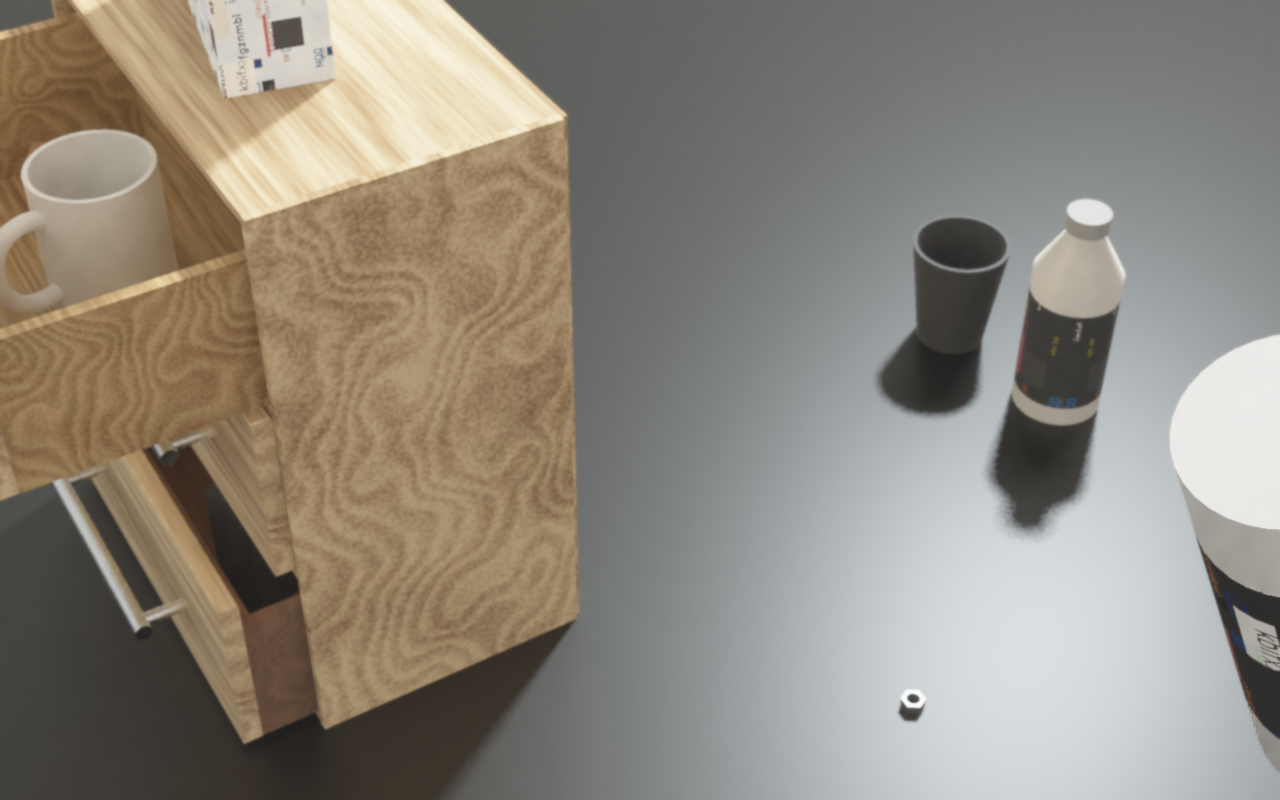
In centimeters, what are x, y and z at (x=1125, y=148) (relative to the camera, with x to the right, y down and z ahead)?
(41.6, -21.5, 164.5)

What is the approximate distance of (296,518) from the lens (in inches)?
41.10

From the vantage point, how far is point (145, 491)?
114.0 centimetres

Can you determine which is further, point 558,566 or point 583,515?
point 583,515

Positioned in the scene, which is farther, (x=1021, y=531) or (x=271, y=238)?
(x=1021, y=531)

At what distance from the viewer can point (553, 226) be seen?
1.023 m

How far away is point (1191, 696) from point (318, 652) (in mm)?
530

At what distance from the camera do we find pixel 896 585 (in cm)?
124.9

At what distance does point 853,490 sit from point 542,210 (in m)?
0.399

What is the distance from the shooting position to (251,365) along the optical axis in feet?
3.217

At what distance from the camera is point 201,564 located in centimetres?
109.3

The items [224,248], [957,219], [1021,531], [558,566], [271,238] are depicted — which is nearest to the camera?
[271,238]

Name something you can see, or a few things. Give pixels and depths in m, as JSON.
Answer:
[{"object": "nut", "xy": [914, 697], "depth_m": 1.173}, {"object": "mug", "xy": [95, 228], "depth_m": 0.998}]

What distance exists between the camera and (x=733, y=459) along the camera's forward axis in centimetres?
134.1

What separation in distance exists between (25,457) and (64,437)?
2.1 cm

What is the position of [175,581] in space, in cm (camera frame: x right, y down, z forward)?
(-27.9, 10.9, 115.4)

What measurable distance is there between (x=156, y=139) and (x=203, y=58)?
5.83 inches

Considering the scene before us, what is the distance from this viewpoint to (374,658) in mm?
1144
